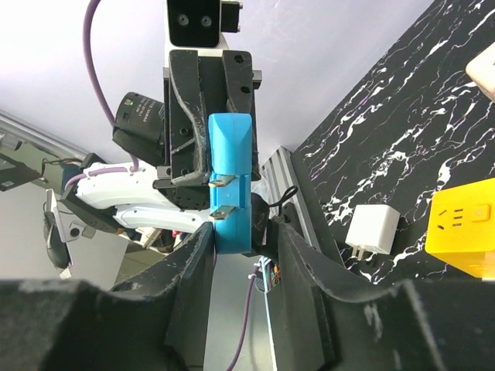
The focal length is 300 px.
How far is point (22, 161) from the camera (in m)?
0.759
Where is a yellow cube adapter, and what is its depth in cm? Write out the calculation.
Pixel: (461, 224)
Opposite edges: (460, 186), (460, 269)
Apparent size = 269 - 186 = 83 px
Actual size ≈ 7.0 cm
Depth = focal length · actual size / apparent size = 300 · 7.0 / 83 = 25.3 cm
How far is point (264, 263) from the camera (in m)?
0.597
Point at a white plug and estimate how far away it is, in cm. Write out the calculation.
Pixel: (373, 223)
Opposite edges: (366, 250), (378, 205)
Apparent size = √((378 - 366)² + (250 - 205)²) = 47 px
Actual size ≈ 6.1 cm
Depth = focal length · actual size / apparent size = 300 · 6.1 / 47 = 38.9 cm
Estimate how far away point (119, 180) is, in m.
0.437
